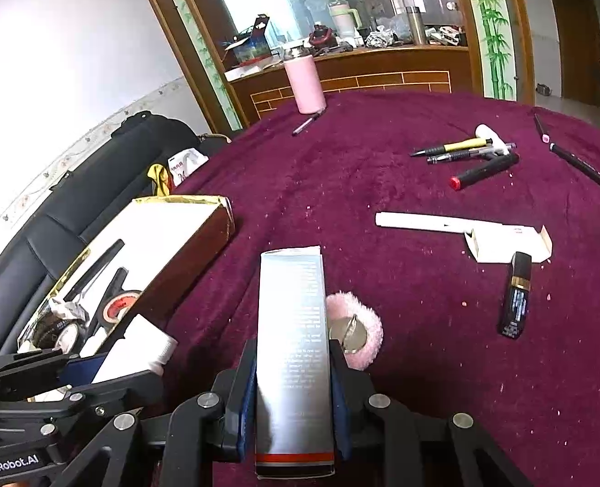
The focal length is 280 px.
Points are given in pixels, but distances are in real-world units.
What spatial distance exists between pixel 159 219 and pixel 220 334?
25.2cm

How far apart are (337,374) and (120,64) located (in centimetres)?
182.3

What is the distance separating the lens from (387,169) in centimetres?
34.2

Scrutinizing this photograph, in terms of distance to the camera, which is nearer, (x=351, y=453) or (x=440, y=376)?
(x=351, y=453)

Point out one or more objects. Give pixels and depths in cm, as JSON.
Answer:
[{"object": "metal disc", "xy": [355, 329], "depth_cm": 16.5}, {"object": "pink flask", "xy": [303, 81], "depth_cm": 55.5}, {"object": "small black tube", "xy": [516, 295], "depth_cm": 15.3}, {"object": "long silver box", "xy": [292, 347], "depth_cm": 9.7}, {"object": "white tube", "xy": [431, 223], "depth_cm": 24.0}]

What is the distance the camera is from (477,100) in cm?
48.2

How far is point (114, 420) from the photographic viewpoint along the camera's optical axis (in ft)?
0.182

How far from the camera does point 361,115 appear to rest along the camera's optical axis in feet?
1.707

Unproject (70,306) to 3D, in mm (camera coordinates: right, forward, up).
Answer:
(-296, 264, -72)

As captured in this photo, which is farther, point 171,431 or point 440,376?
point 440,376

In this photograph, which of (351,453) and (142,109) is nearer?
(351,453)

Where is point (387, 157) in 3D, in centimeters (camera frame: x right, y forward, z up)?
(12.2, 36.4, 12.1)

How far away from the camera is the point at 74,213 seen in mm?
897

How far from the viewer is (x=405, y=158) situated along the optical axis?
1.161 ft

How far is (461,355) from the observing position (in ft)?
0.503

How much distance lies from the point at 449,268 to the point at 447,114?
39.4 cm

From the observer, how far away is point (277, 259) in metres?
0.120

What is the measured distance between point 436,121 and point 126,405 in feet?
1.819
